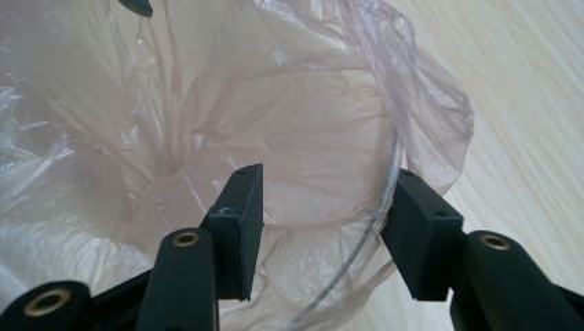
| nearer item, the spot at column 148, row 65 vs the spot at column 411, row 195 | The spot at column 411, row 195. |
| nearest to cam (the spot at column 143, row 258|the spot at column 569, row 243) | The spot at column 143, row 258. |
| the spot at column 113, row 75 z distance from camera | 241 millimetres. |
| the spot at column 69, row 102 depth estimate | 235 millimetres. |
